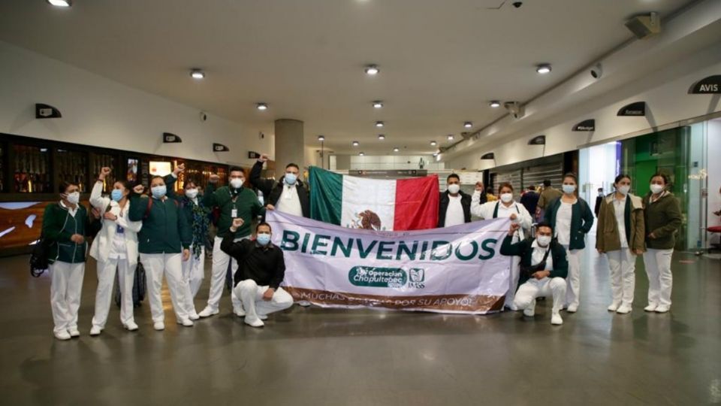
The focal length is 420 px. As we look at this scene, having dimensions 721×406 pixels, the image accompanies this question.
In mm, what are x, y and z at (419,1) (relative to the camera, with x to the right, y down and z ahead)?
(889, -3029, 6324)

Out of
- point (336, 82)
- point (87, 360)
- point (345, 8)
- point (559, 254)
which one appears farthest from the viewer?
point (336, 82)

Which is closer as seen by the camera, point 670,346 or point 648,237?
point 670,346

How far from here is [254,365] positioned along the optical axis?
342cm

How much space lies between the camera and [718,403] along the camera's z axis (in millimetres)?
2803

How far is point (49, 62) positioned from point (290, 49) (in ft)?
17.7

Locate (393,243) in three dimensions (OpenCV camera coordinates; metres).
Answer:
(0.40, 0.50, 5.07)

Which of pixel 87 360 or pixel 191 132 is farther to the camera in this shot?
pixel 191 132

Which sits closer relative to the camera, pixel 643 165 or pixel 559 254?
pixel 559 254

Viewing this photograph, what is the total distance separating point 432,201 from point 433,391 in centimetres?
310

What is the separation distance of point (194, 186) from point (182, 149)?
9484mm

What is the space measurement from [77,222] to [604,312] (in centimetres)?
591

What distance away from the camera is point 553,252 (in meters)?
4.80

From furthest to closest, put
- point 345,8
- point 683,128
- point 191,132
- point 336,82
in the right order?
point 191,132 → point 336,82 → point 683,128 → point 345,8

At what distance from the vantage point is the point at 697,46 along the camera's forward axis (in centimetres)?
736

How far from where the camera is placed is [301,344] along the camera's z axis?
3896 millimetres

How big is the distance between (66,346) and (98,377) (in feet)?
3.42

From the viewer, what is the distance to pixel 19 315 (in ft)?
16.3

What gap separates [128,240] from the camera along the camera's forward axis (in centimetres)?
432

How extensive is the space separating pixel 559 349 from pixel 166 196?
423 centimetres

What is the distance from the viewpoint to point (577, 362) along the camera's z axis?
137 inches

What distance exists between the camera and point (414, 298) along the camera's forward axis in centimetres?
491

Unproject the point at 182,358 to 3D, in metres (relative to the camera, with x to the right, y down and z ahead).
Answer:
(-1.53, 1.33, 3.59)
